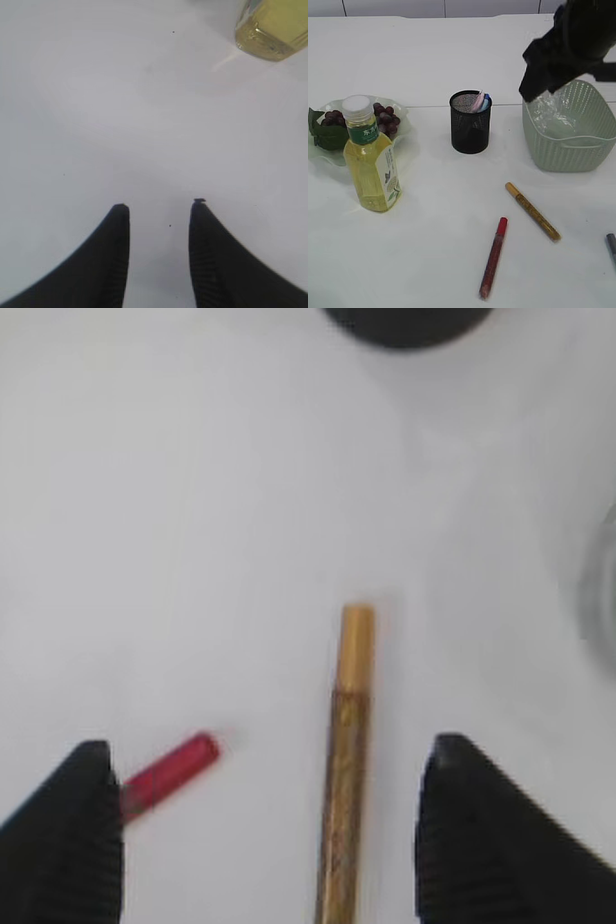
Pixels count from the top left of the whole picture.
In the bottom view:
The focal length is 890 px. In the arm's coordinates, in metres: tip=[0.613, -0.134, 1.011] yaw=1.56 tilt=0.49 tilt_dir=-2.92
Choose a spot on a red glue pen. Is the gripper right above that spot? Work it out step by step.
Red glue pen: pixel (169, 775)
Spot straight below the gripper: (320, 670)
Error right in the image ≈ -0.056 m
Error up in the image ≈ -0.038 m
Image right, in the arm's axes = (cos(yaw), sin(yaw)) = (cos(1.56), sin(1.56)) = (0.011, 1.000)
Image up, in the arm's axes = (-sin(yaw), cos(yaw)) = (-1.000, 0.011)
Move = error right * image right + error up * image up = -0.056 * (0.011, 1.000) + (-0.038) * (-1.000, 0.011) = (0.037, -0.056) m
Target = tip + move = (0.613, -0.134) + (0.037, -0.056) = (0.650, -0.190) m
Distance to move = sqrt(0.037^2 + (-0.056)^2) = 0.067 m
Lined up (within 0.02 m)? 0.067 >= 0.02, so no
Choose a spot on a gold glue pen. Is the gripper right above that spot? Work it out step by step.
Gold glue pen: pixel (341, 780)
Spot straight below the gripper: (320, 670)
Error right in the image ≈ 0.007 m
Error up in the image ≈ -0.038 m
Image right, in the arm's axes = (cos(yaw), sin(yaw)) = (cos(1.56), sin(1.56)) = (0.011, 1.000)
Image up, in the arm's axes = (-sin(yaw), cos(yaw)) = (-1.000, 0.011)
Move = error right * image right + error up * image up = 0.007 * (0.011, 1.000) + (-0.038) * (-1.000, 0.011) = (0.038, 0.007) m
Target = tip + move = (0.613, -0.134) + (0.038, 0.007) = (0.651, -0.127) m
Distance to move = sqrt(0.038^2 + 0.007^2) = 0.039 m
Lined up (within 0.02 m)? 0.039 >= 0.02, so no
